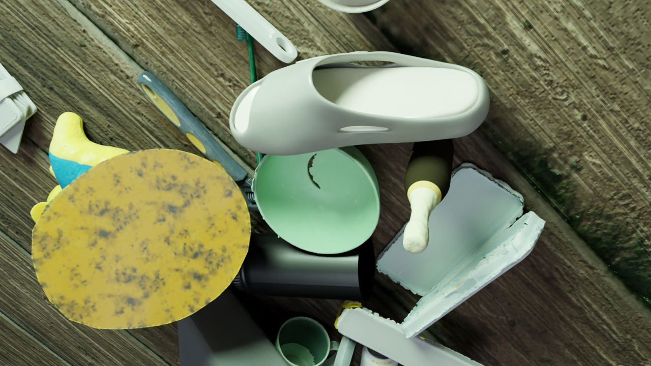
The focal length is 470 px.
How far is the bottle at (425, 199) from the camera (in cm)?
45.6
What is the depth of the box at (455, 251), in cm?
55.9
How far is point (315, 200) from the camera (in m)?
0.52
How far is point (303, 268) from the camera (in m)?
0.58
